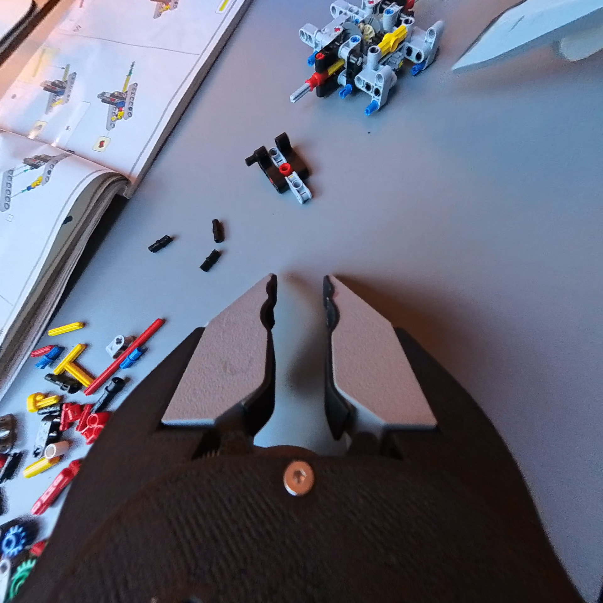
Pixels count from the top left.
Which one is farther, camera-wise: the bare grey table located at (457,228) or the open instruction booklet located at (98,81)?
The open instruction booklet.
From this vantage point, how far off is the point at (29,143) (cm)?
About 20.0cm.
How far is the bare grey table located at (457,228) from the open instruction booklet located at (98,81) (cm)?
About 32.5cm.
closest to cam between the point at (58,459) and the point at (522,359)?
The point at (522,359).
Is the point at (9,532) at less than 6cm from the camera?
No.
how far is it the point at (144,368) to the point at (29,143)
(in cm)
About 20.7cm.
